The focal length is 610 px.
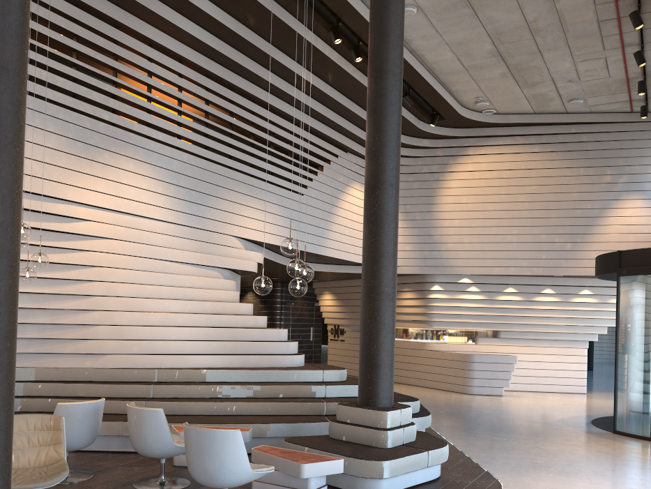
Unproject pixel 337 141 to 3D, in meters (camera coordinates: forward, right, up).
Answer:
(12.88, 0.25, 2.08)

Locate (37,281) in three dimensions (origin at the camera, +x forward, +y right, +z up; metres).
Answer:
(7.15, -3.37, -0.43)

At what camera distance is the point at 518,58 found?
10901 millimetres

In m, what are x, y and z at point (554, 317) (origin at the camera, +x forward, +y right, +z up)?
(14.91, 5.57, -1.77)

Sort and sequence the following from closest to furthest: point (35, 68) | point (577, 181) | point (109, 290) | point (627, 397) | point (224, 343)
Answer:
point (35, 68), point (109, 290), point (224, 343), point (627, 397), point (577, 181)

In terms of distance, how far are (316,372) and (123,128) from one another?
4.07m

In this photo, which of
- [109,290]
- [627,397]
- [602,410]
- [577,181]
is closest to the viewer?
[109,290]

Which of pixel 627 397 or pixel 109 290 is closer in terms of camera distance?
pixel 109 290

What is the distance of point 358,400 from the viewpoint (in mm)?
6356

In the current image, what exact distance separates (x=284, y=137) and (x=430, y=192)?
4.44 metres

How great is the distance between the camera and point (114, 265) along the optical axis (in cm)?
772

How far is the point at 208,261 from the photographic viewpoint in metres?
9.20

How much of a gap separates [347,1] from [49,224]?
4.95m

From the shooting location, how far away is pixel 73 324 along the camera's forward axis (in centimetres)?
768

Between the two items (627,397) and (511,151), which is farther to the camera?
(511,151)

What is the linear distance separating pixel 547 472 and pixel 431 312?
813cm

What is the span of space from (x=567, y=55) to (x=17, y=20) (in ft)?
32.4

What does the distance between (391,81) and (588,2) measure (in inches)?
165

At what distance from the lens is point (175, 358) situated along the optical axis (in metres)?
7.79

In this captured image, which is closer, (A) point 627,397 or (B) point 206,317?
(B) point 206,317

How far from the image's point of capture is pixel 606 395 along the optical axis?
14357 millimetres

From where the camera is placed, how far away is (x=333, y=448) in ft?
18.9

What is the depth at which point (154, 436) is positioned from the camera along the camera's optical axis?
5.34 m
